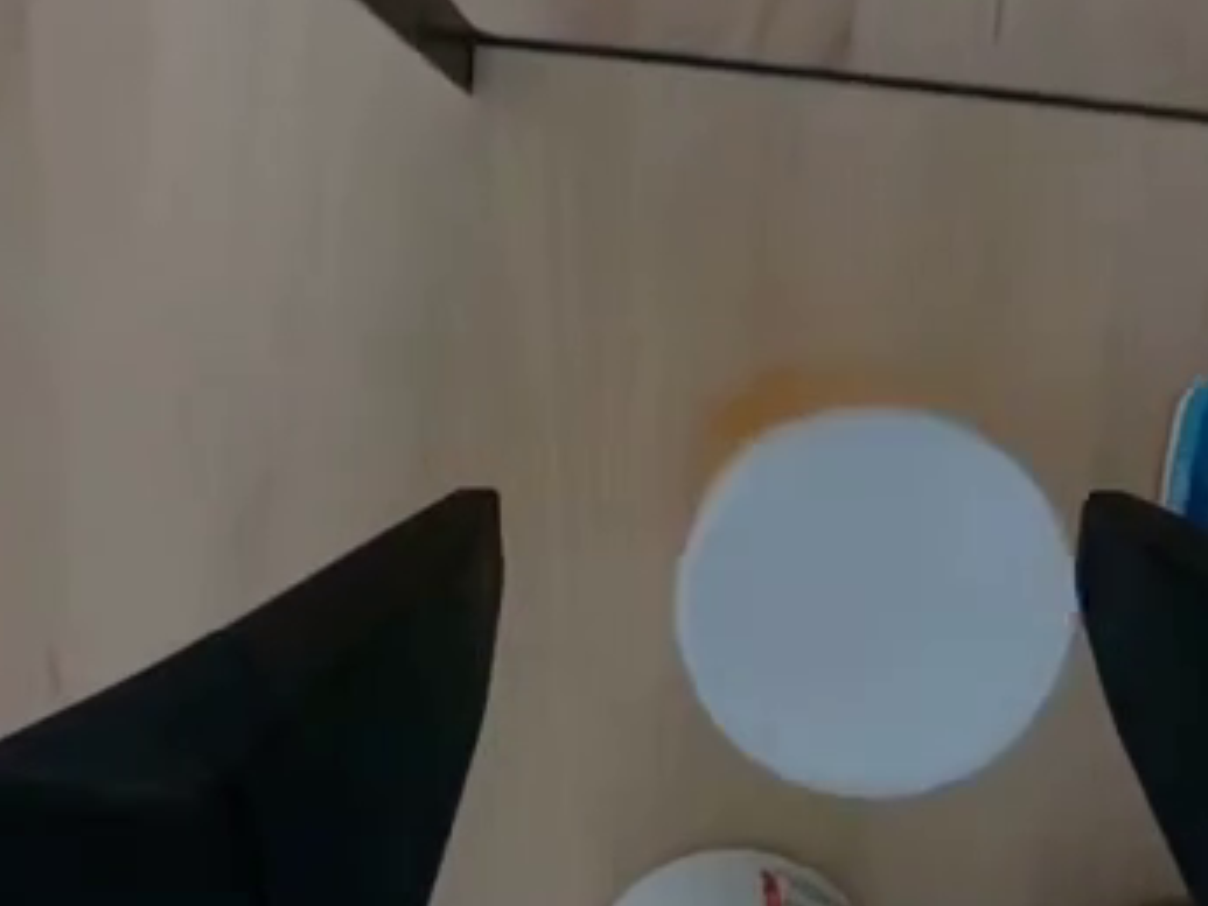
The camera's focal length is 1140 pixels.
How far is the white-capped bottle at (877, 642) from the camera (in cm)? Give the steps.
Real span ≈ 4.4 cm
Edge pixels: (877, 411), (877, 799)
Span in the image = 799 - 411 = 388 px
Distance = focal length · real span / span in the image = 1140 · 4.4 / 388 = 12.9 cm
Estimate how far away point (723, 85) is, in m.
0.186
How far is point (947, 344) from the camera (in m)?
0.192
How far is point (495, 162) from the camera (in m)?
0.186
